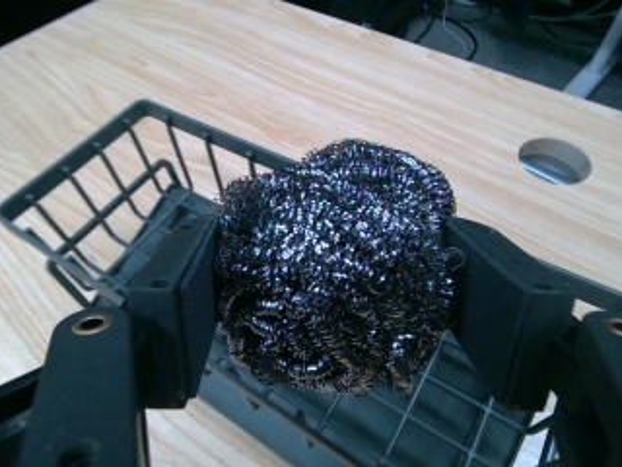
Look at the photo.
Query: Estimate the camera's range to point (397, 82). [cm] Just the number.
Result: 38.7
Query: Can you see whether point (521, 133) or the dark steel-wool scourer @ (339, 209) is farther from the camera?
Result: point (521, 133)
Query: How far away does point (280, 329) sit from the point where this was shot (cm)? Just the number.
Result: 8.2
